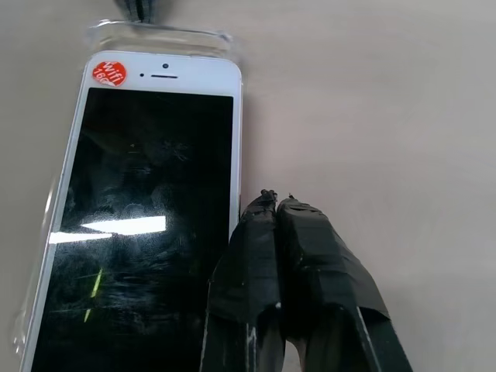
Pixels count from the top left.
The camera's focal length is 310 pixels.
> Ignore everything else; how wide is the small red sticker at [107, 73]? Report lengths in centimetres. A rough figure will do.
Approximately 1 centimetre.
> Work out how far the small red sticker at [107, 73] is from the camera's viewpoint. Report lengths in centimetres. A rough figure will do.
Approximately 11 centimetres.
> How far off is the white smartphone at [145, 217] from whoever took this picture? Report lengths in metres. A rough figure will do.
Approximately 0.09 metres.
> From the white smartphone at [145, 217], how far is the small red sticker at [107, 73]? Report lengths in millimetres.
Approximately 53 millimetres.
